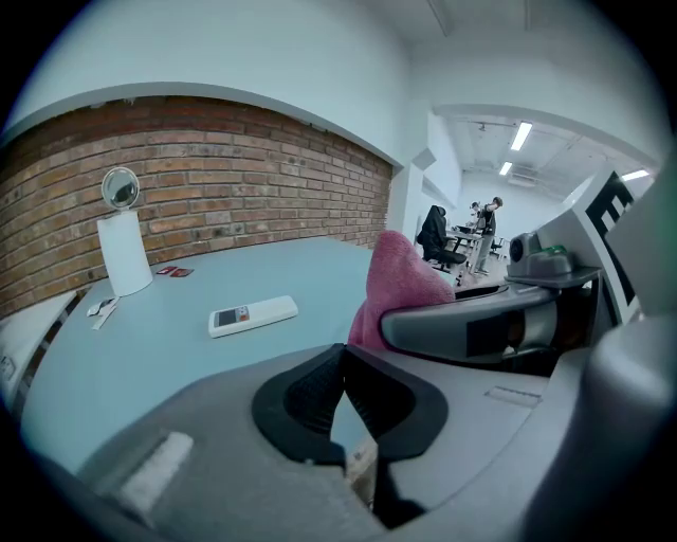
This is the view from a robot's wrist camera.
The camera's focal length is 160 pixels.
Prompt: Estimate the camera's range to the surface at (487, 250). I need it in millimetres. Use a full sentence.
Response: The distance between the lens and the surface at (487, 250) is 2364 millimetres.

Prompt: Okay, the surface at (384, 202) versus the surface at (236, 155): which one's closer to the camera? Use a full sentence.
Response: Depth-wise, of the surface at (384, 202) and the surface at (236, 155), the nearer is the surface at (236, 155).

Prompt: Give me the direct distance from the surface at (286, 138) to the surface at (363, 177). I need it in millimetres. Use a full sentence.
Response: The vector from the surface at (286, 138) to the surface at (363, 177) has a length of 668 millimetres.

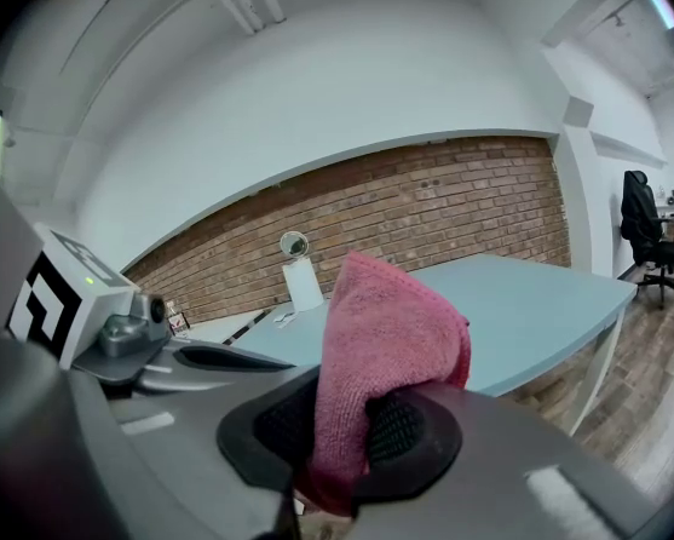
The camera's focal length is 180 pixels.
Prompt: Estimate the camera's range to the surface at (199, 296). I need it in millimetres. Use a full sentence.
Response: The distance between the lens and the surface at (199, 296) is 1142 millimetres.

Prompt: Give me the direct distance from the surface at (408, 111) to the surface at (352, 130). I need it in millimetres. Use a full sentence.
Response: The vector from the surface at (408, 111) to the surface at (352, 130) has a length of 293 millimetres.

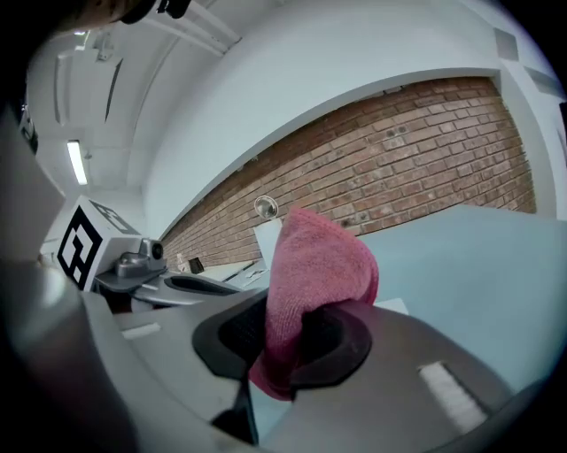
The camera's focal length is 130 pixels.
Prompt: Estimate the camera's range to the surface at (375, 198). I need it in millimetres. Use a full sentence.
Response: The distance between the lens and the surface at (375, 198) is 568 millimetres.

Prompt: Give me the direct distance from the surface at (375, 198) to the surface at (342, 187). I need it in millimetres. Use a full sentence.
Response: The vector from the surface at (375, 198) to the surface at (342, 187) has a length of 169 millimetres.

